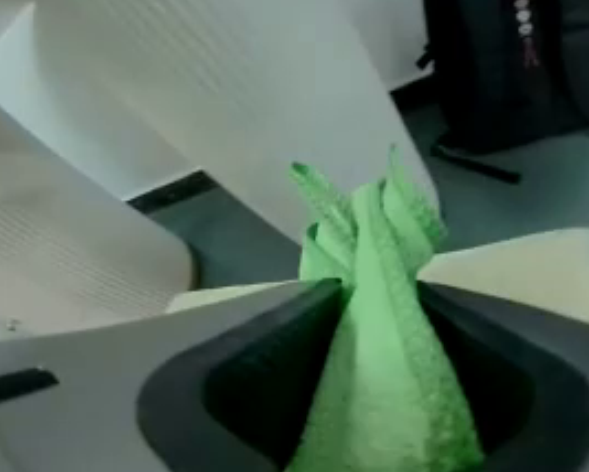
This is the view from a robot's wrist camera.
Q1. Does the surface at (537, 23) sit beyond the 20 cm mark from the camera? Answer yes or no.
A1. Yes

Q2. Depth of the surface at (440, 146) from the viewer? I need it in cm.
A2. 68 cm

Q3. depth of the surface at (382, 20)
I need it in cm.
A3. 57 cm

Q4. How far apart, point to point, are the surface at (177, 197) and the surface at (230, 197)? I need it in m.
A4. 0.23 m

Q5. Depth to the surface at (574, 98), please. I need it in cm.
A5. 41 cm

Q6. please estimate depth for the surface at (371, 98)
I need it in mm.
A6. 374 mm

